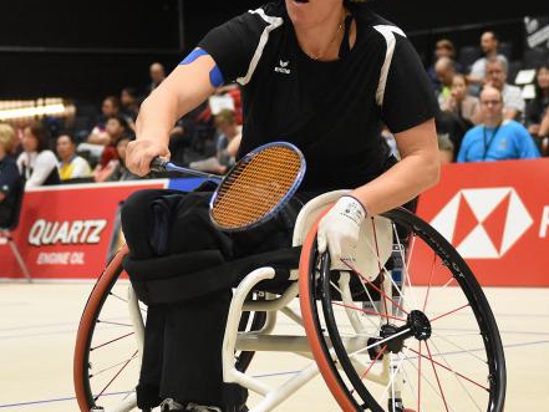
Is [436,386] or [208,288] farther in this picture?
[436,386]

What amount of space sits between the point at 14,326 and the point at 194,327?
4.97 metres

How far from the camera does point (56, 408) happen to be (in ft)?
14.0

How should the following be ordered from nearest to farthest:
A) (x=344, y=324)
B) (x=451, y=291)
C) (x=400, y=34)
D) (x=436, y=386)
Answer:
(x=400, y=34), (x=436, y=386), (x=344, y=324), (x=451, y=291)

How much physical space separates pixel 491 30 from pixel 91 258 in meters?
8.10

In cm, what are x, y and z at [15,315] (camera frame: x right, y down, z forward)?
(-164, 70, 852)

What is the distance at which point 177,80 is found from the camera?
319 cm

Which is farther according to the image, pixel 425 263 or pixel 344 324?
pixel 425 263

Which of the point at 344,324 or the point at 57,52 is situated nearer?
the point at 344,324

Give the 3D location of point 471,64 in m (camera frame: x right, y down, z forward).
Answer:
(2.41, -1.74, 16.59)

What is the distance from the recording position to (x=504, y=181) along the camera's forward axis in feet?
31.7

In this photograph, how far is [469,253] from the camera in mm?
9768

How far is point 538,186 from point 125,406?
6628 millimetres

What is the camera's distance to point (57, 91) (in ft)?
77.8

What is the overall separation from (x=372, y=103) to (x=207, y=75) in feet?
1.36

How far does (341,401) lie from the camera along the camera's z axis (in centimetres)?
271

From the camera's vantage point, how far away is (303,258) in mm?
2829

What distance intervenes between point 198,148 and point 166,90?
505 inches

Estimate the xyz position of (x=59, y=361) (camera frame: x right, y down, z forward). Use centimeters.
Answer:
(-91, 66, 567)

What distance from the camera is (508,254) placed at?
9540 mm

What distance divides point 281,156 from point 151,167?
0.97ft

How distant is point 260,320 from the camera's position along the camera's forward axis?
378 cm

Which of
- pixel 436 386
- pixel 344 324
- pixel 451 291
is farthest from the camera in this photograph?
pixel 451 291
